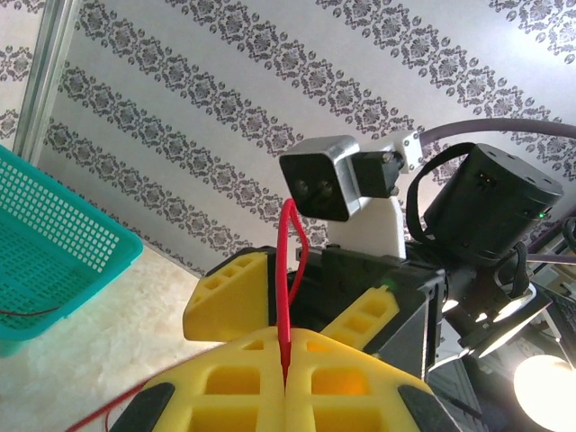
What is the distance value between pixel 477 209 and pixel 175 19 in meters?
0.640

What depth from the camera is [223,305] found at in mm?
196

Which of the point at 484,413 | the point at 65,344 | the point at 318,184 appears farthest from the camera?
the point at 484,413

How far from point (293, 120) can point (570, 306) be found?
620 millimetres

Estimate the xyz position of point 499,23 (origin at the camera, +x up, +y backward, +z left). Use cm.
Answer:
(31.1, -55.8, -34.8)

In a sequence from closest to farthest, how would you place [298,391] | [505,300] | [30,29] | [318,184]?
[298,391], [318,184], [505,300], [30,29]

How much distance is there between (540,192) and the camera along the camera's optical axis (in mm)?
195

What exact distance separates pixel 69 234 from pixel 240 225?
0.330 m

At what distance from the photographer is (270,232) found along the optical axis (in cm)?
78.1

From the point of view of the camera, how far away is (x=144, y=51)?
673 mm

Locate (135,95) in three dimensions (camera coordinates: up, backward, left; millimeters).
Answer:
(249, -712, 297)

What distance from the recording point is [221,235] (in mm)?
806

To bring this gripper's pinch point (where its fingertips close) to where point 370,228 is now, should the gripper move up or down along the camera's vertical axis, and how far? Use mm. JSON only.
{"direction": "up", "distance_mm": 29}

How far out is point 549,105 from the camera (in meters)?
0.592

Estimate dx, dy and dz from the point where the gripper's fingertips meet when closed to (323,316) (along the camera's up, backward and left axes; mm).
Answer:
(-25, -121, -24)

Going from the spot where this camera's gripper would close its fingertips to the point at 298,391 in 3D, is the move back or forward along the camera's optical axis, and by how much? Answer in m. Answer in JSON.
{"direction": "back", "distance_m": 0.031}

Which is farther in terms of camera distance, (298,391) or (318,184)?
(318,184)

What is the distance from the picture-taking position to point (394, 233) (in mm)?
194

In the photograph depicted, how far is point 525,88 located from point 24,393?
0.868m

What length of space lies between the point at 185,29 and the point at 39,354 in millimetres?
581

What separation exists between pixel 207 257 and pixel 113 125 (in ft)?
1.159

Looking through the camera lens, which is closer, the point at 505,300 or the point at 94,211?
the point at 505,300

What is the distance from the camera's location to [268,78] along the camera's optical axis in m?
0.655

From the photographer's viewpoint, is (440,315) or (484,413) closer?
(440,315)

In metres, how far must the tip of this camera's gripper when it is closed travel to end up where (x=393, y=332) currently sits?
0.054

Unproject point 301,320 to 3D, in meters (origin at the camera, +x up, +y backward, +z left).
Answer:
(-0.065, -0.227, -0.012)

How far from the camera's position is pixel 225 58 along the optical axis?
25.71 inches
